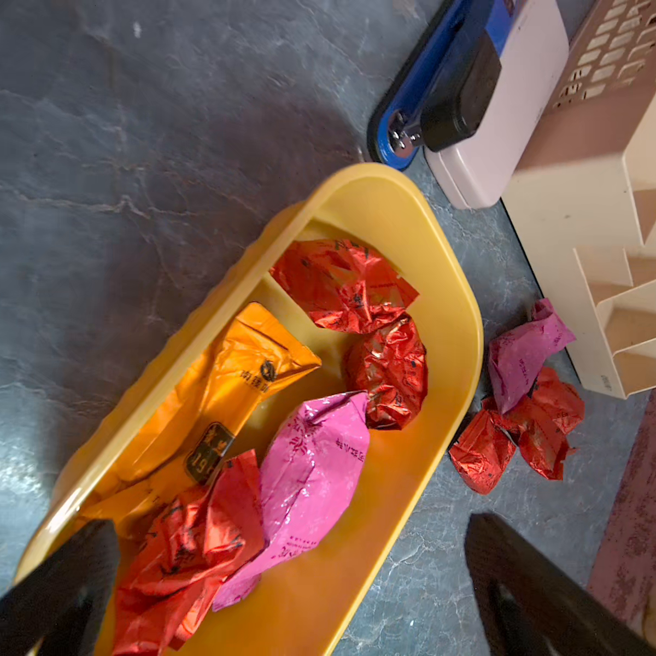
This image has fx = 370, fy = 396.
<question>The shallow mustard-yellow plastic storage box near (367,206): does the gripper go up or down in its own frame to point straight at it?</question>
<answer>The gripper should go up.</answer>
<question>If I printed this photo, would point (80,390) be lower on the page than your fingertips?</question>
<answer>No.</answer>
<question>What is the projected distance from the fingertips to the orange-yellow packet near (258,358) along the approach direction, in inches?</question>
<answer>About 3.6 in, forward only.</answer>
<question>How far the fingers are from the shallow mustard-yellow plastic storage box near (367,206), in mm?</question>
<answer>My estimate: 161 mm.</answer>
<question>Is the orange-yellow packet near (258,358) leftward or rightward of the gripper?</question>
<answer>Should be left.</answer>
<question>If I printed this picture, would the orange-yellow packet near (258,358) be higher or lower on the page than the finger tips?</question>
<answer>The orange-yellow packet near (258,358) is higher in the picture.</answer>
